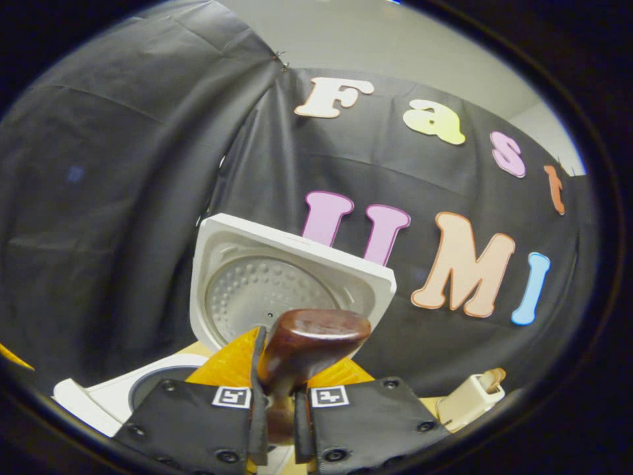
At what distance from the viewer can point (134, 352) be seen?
1.299 feet

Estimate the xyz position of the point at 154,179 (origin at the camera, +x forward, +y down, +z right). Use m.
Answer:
(0.439, -0.194, -0.439)

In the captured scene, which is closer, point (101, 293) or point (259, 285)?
point (259, 285)

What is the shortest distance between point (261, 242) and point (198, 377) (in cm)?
13.5

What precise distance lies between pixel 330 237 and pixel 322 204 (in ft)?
0.356

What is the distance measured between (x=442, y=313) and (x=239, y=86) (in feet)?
3.418

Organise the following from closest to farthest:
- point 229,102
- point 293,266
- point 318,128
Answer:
point 293,266
point 229,102
point 318,128

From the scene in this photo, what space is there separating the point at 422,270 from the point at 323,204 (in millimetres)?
360

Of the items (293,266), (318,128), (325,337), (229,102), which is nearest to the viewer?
(325,337)

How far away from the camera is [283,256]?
18.9 centimetres

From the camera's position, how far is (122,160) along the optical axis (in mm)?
338

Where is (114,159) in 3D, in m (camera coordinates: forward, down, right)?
(0.314, -0.241, -0.500)

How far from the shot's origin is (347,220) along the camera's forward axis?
60.0 cm

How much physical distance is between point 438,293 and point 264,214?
57.1 cm

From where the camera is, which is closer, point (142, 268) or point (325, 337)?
point (325, 337)

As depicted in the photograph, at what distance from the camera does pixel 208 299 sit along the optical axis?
214mm

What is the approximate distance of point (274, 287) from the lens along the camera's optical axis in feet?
0.654

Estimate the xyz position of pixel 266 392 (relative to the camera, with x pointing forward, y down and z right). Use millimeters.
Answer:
(72, 82, -19)

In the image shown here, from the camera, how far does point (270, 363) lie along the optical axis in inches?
2.57

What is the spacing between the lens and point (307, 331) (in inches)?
2.35

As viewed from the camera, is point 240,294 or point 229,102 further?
point 229,102

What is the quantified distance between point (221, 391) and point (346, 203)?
0.586 meters

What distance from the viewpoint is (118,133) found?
0.291 m
